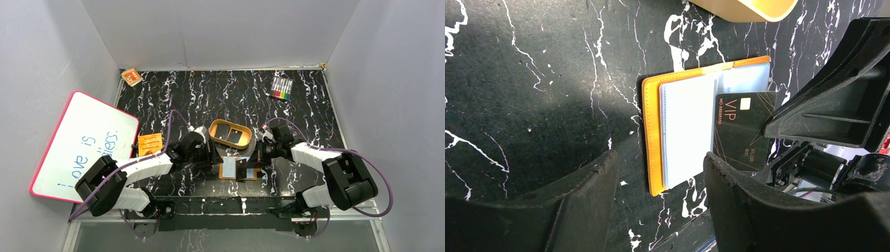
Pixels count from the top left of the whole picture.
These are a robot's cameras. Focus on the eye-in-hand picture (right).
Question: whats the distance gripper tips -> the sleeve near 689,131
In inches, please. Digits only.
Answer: 2.0

